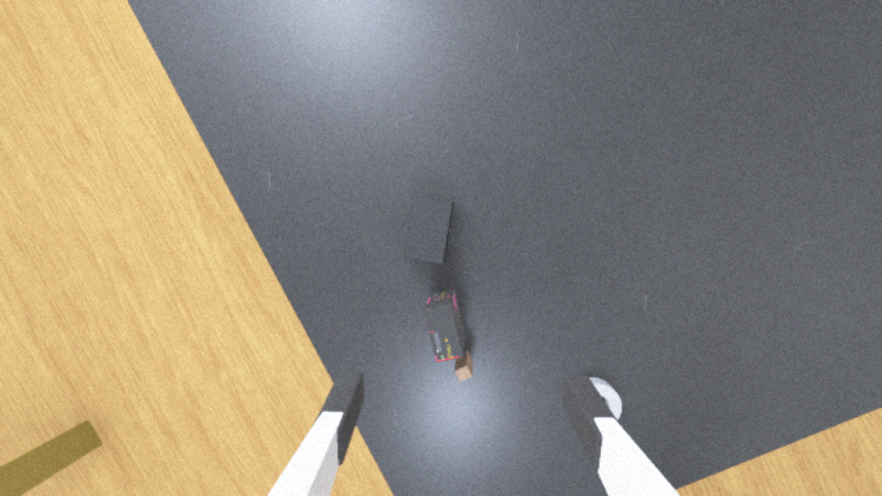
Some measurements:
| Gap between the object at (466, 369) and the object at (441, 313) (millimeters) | 21 mm |
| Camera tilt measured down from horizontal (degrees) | 83° |
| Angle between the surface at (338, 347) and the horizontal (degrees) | 0° |
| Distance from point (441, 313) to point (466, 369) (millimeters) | 85 mm |
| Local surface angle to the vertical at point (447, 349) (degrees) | 90° |
